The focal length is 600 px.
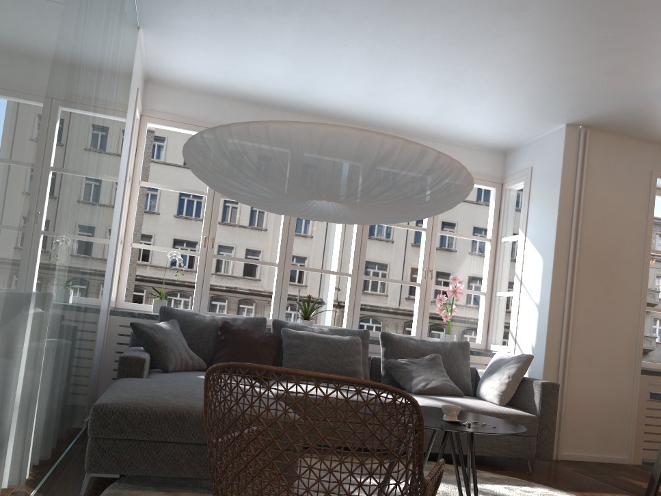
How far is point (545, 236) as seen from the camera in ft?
17.1

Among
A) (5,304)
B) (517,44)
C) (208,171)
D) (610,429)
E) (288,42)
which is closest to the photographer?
(5,304)

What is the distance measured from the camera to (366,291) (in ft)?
183

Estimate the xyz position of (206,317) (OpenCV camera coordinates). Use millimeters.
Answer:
(-961, 534, 4642)

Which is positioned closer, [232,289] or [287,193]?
[287,193]

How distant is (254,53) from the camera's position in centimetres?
456

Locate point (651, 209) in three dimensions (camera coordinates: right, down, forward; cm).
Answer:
(279, -34, 531)

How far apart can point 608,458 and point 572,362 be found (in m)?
0.88

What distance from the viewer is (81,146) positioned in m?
2.71

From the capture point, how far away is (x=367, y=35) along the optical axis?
4.10 m

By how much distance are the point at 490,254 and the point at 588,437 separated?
75.1 inches

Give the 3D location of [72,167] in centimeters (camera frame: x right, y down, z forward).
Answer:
(-107, -33, 255)

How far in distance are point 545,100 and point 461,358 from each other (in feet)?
7.08

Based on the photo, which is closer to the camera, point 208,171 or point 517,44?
point 208,171

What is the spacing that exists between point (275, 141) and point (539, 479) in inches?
117

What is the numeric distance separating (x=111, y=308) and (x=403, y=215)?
2.88m

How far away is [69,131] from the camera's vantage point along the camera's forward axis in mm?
2411

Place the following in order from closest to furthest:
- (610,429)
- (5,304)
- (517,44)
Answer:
(5,304) < (517,44) < (610,429)

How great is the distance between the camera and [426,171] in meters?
2.61

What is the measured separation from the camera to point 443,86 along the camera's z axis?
474 centimetres

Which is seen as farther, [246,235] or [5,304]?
[246,235]

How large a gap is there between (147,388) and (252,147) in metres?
1.36

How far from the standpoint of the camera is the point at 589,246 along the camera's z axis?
5.13 meters
